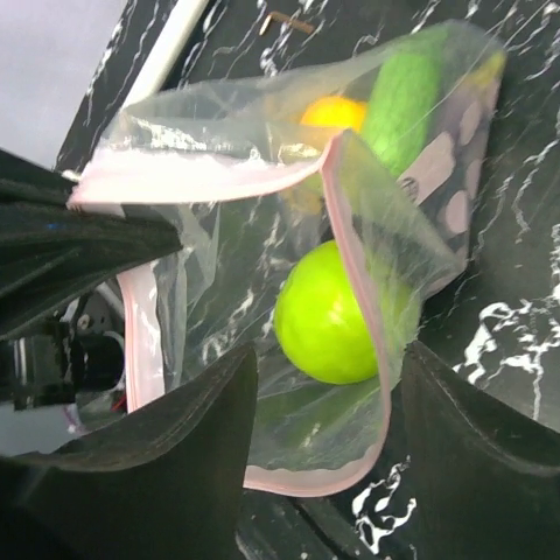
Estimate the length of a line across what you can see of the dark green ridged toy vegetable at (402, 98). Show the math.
Actual size ≈ 4.1 cm
Edges: (372, 90), (433, 107)
Apparent size = sqrt((433 - 372)^2 + (107 - 90)^2) = 63 px
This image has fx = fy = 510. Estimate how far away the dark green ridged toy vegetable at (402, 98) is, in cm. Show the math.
Depth = focal length * actual size / apparent size = 510 * 4.1 / 63 = 33.2 cm
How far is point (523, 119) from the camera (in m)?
0.36
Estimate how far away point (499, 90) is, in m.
0.37
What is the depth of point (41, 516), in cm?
4.1
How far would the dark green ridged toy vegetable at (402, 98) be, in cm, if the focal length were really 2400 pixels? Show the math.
Depth = focal length * actual size / apparent size = 2400 * 4.1 / 63 = 156.2 cm
